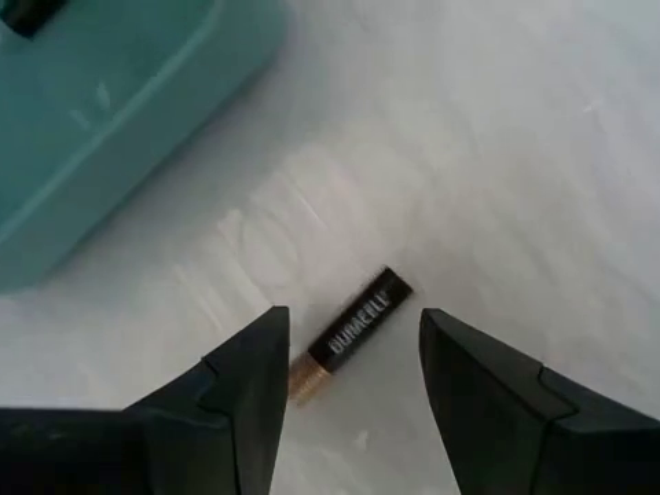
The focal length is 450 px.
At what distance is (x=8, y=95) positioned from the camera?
0.151m

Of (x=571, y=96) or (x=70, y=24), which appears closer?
(x=571, y=96)

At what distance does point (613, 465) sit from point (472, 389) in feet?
0.101

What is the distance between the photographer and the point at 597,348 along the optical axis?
113 millimetres

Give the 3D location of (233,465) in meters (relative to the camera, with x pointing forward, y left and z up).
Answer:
(0.060, 0.013, -0.030)

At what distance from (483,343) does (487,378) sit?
0.045 feet

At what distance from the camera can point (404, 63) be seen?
0.426 ft

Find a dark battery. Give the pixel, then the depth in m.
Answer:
[354, 334], 0.117 m

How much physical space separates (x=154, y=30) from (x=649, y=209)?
15.3cm

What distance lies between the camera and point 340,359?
0.385 ft

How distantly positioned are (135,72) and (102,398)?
4.17 inches

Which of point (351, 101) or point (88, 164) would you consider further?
point (351, 101)

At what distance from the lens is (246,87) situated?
0.138 metres

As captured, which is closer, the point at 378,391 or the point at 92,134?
the point at 378,391

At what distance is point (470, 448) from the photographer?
7.9cm

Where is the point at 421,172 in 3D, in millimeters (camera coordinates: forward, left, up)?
(125, -25, 21)

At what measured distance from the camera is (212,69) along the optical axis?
0.112 meters

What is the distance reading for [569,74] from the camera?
0.399ft
